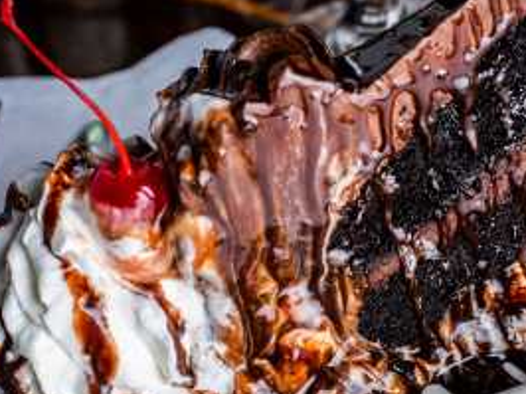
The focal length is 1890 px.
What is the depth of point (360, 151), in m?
0.483
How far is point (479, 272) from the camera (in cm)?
51.3
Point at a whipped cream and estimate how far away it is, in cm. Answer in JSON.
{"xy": [87, 329], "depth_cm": 46.9}
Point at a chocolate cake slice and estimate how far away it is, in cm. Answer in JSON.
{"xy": [418, 189], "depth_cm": 49.7}
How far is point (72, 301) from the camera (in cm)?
46.9
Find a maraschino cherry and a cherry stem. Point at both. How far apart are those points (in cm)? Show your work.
Maraschino cherry: at (109, 179), depth ~ 46.6 cm
Cherry stem: at (66, 82), depth ~ 48.6 cm
Offset across the image ~ 2.9 cm
Depth offset = 48.6 - 46.6 = 2.0 cm
Straight-line distance = sqrt(offset across the image**2 + depth offset**2) = sqrt(2.9**2 + 2.0**2) = 3.5 cm
